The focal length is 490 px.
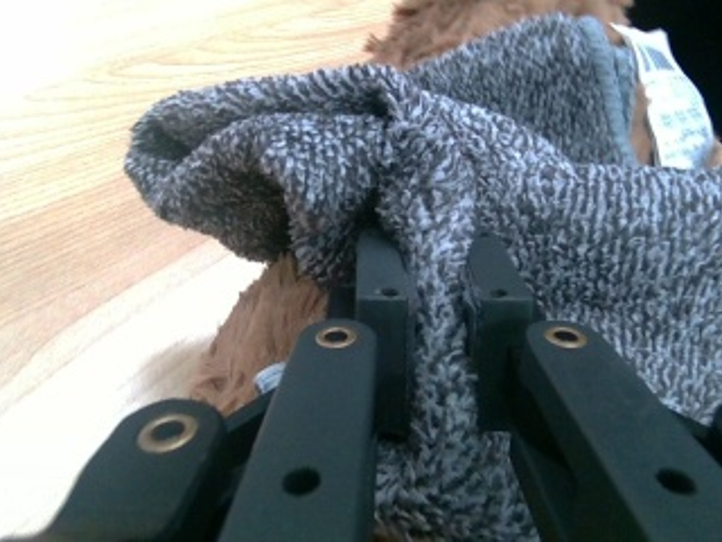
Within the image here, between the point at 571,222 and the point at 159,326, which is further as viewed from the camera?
the point at 159,326

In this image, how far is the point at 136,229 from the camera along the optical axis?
0.213 m

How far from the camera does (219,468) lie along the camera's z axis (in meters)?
0.063

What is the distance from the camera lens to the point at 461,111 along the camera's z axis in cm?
11.5

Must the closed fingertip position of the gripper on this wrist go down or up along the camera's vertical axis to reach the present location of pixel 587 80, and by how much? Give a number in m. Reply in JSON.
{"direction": "up", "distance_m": 0.045}

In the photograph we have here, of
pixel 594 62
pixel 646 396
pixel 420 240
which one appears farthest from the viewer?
pixel 594 62

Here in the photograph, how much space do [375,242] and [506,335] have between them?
1.28 inches

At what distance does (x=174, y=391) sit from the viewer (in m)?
0.184

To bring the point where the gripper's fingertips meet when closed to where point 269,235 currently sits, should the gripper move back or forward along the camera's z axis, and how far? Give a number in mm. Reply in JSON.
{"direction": "forward", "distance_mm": 29}

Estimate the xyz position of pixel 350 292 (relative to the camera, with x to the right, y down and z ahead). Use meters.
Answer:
(-0.002, 0.004, 0.098)

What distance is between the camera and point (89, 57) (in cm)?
25.3

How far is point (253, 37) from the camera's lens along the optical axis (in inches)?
11.91

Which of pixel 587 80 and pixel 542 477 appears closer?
pixel 542 477

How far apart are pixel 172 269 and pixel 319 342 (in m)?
0.151

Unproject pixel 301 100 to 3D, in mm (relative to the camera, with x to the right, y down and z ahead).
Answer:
(-13, -37, 107)

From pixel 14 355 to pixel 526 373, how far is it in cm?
17.6

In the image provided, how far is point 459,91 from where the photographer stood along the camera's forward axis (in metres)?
0.133

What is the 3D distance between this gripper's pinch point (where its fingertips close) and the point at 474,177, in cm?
2.1

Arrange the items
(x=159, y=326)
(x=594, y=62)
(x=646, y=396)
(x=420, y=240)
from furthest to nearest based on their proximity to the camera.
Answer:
(x=159, y=326)
(x=594, y=62)
(x=420, y=240)
(x=646, y=396)

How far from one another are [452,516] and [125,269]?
16.8 centimetres

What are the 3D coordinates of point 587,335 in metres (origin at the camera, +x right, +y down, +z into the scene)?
(0.036, 0.010, 0.074)

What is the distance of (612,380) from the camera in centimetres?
6.4

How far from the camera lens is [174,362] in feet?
0.622

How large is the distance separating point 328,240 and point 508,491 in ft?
0.198

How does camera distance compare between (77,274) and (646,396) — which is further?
(77,274)

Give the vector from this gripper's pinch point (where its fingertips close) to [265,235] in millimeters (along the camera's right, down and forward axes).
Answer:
(-38, -5, 29)
